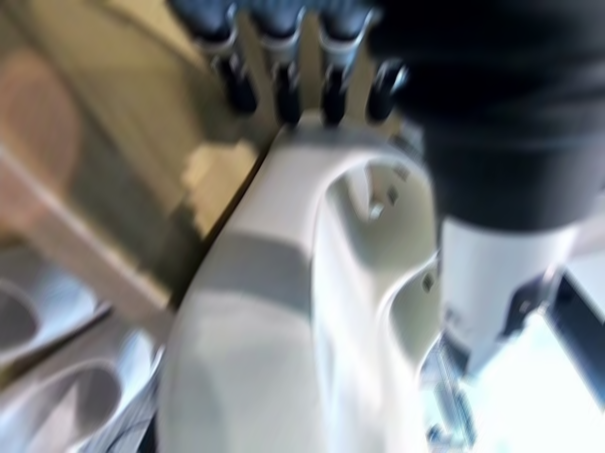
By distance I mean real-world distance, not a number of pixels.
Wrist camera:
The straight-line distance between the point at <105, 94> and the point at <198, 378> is 0.09 meters.
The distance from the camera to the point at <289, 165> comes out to 0.13 meters.
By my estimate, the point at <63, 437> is 0.32 meters from the camera.
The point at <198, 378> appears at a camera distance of 0.07 meters.
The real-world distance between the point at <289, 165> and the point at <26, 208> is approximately 0.09 meters.
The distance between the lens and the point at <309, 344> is 0.07 meters.
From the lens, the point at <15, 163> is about 0.06 meters away.
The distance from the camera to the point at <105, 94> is 0.09 meters.
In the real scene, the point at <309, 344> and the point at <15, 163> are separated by 0.08 meters, point to point.
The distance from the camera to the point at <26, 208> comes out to 0.07 meters.
